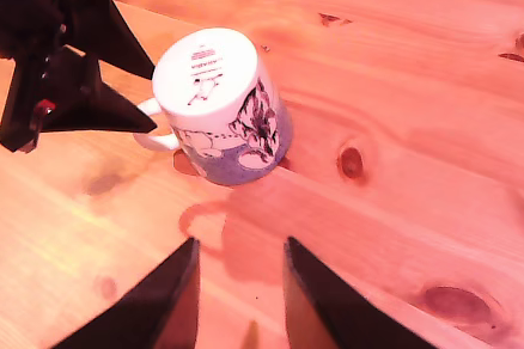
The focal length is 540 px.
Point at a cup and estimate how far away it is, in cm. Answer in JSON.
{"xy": [225, 108], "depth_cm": 32.8}
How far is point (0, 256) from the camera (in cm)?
41.9
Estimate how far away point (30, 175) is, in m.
0.454
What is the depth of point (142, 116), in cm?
34.7
